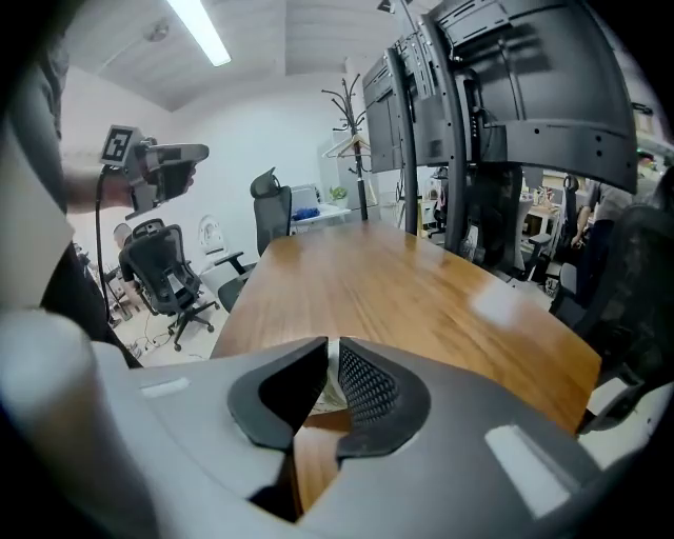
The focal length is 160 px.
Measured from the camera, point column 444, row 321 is 8 inches away.
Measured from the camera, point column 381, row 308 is 11 inches away.
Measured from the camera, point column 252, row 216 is 82 inches away.
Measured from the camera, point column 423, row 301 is 10 inches away.
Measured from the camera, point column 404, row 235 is 23 inches away.
